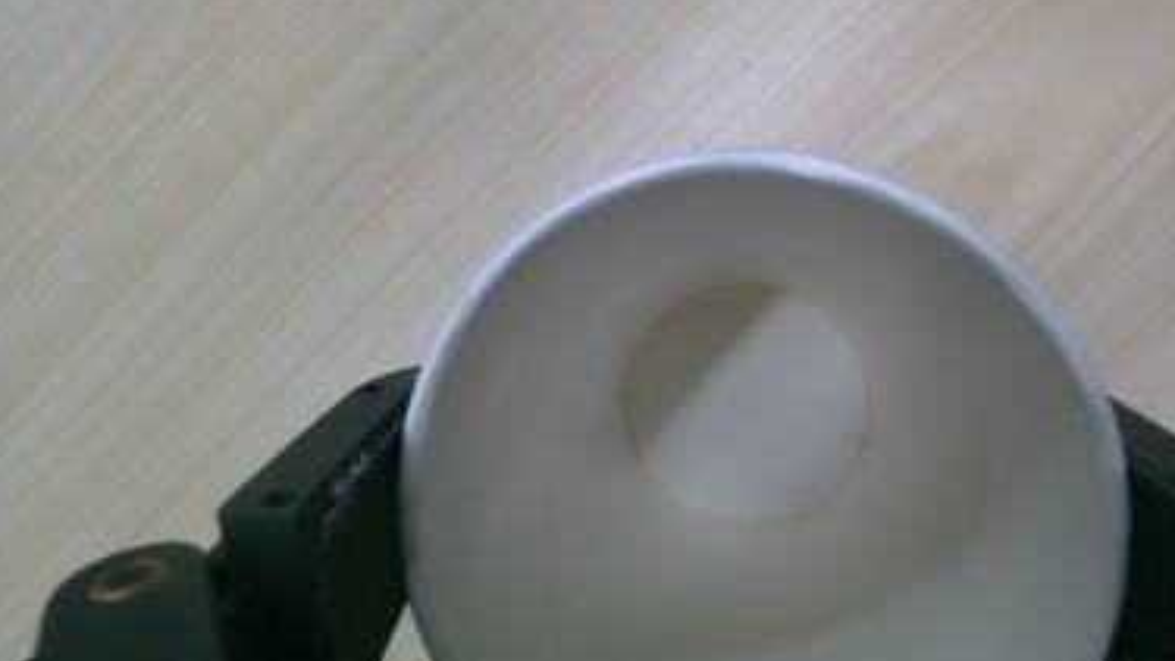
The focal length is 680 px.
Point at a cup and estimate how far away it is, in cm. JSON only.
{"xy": [759, 452], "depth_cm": 12.9}
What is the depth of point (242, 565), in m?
0.061
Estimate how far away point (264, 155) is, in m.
0.178
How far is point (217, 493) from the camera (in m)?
0.179
